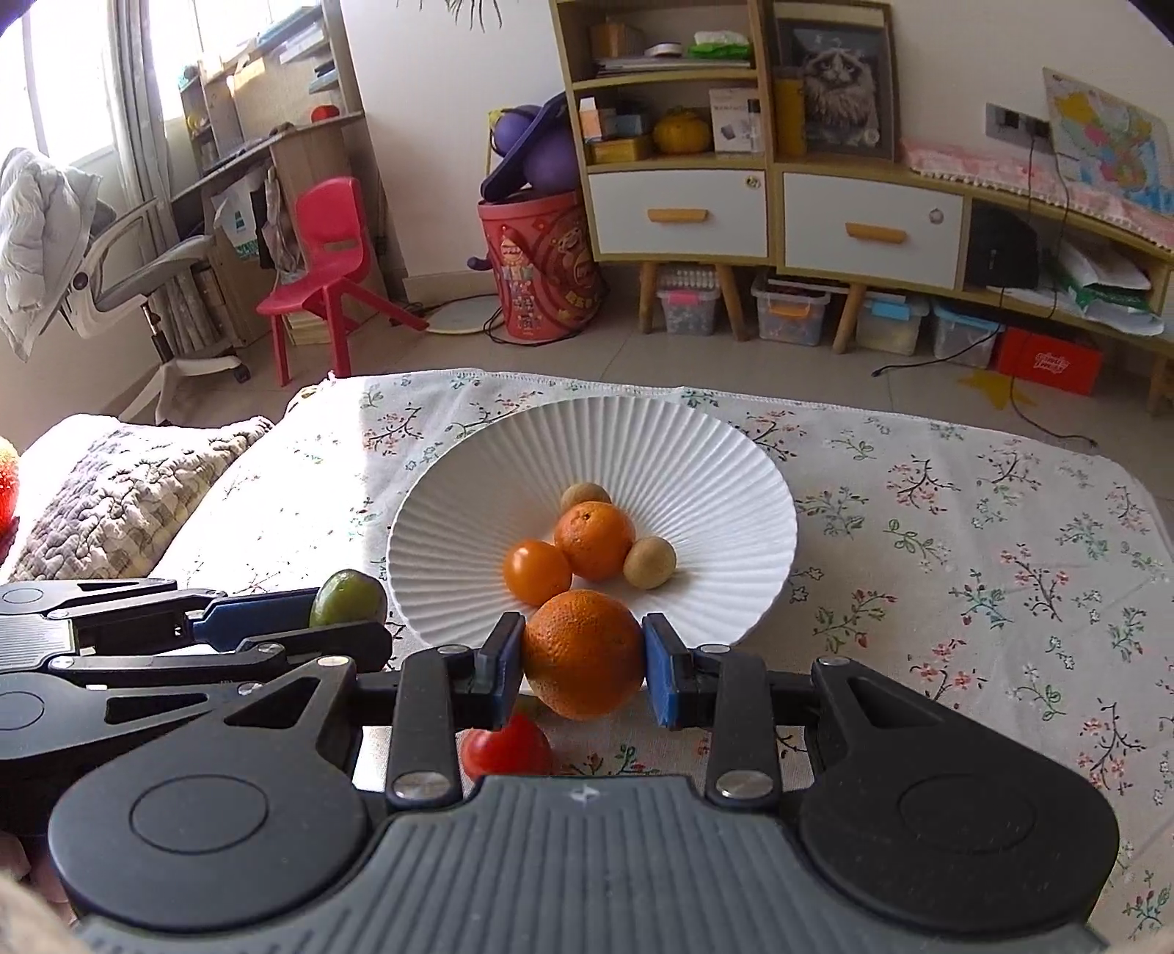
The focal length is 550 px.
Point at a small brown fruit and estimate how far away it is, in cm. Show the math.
Pixel: (650, 564)
Edge pixels: (638, 588), (663, 538)
Apparent size = √((663 - 638)² + (588 - 538)²) = 56 px
Real size ≈ 2.7 cm
Depth = focal length × real size / apparent size = 550 × 2.7 / 56 = 26.5 cm
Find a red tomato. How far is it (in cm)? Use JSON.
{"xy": [519, 750], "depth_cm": 20.2}
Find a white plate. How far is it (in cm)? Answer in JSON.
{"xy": [690, 478], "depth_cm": 31.5}
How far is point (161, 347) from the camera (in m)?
1.403
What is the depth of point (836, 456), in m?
0.350
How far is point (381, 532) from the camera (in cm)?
34.6
